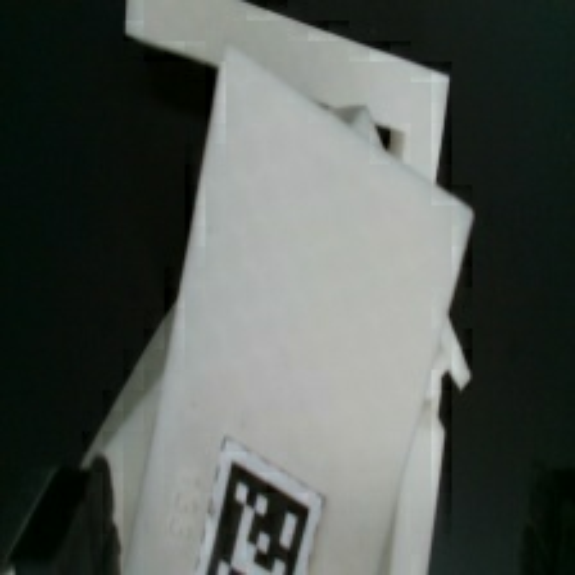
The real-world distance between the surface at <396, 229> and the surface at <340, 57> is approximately 142 millimeters.
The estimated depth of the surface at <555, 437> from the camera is 280 millimeters.
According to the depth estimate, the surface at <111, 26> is 240 millimeters from the camera.
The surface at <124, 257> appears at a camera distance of 257 millimeters.
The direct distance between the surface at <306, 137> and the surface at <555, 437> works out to 274 millimeters.
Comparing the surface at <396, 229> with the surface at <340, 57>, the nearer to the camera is the surface at <396, 229>.
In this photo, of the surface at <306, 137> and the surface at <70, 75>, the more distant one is the surface at <70, 75>.
